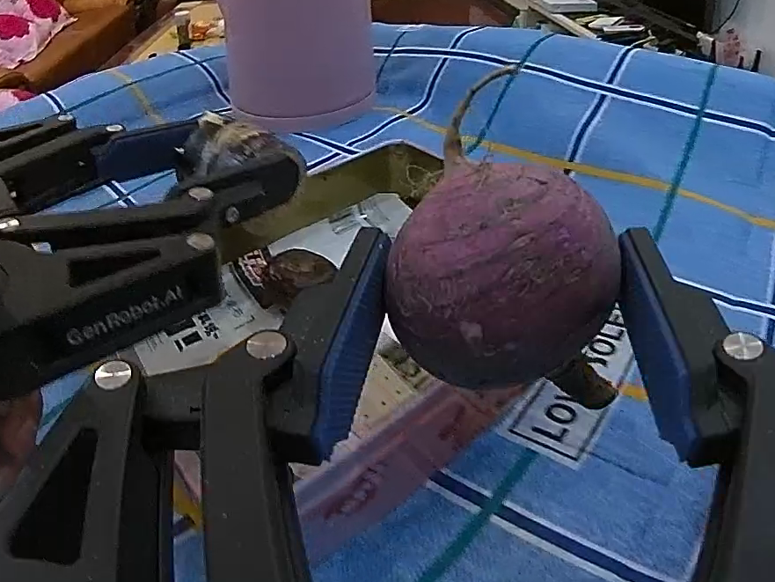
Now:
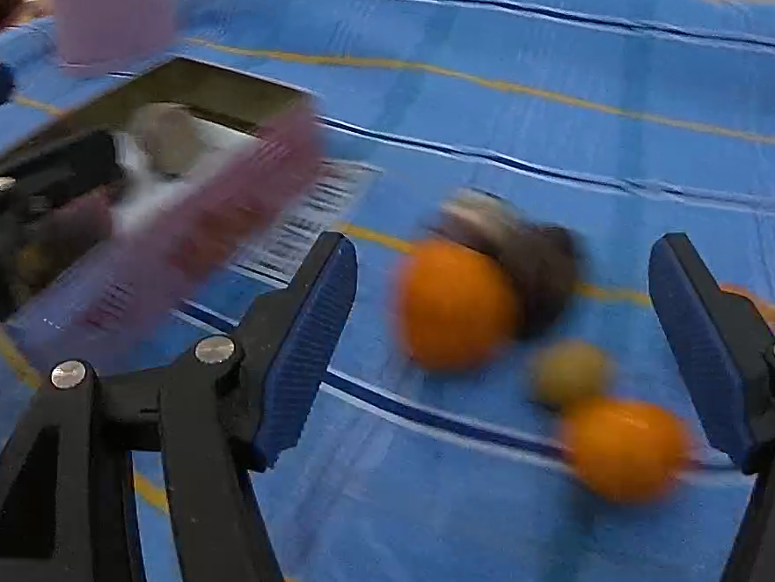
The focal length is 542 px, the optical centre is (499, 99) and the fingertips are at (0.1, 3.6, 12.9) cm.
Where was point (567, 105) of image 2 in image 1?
out of view
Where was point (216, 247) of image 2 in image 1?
[490, 412]
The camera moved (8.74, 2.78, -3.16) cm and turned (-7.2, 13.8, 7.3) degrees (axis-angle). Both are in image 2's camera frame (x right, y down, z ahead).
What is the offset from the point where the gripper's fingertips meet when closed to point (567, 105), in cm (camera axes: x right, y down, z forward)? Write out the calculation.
In image 1: out of view, so can't triangulate
Depth by eye ≈ 35.5 cm
Right of the camera = (x - centre x) × depth / focal length = (567 - 499) × 35.5 / 542 = 4.5 cm
Down from the camera = (y - centre y) × depth / focal length = (105 - 99) × 35.5 / 542 = 0.4 cm
Offset = (right, down, depth) - fingertips = (4.5, 0.4, 35.5) - (0.1, 3.6, 12.9) = (4.4, -3.2, 22.6) cm
Would the fingertips close on that exact spot? no
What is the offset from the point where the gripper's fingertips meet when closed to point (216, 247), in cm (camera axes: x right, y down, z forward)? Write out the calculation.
In image 1: (490, 412)
Lens distortion: too large to triangulate
Depth by eye ≈ 21.4 cm
Right of the camera ≈ -12.8 cm
Down from the camera ≈ 6.7 cm
Offset = (right, down, depth) - fingertips = (-12.8, 6.7, 21.4) - (0.1, 3.6, 12.9) = (-12.9, 3.1, 8.5) cm
Would the fingertips close on that exact spot? no
